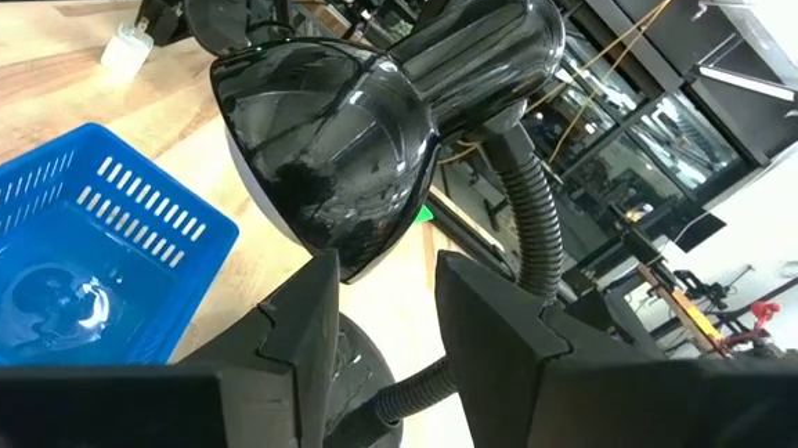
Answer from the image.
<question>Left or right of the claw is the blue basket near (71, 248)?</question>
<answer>Left.</answer>
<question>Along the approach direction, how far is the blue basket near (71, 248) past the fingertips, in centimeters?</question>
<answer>14.3 centimeters.</answer>
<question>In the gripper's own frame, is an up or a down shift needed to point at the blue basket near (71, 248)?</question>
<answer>Down.</answer>
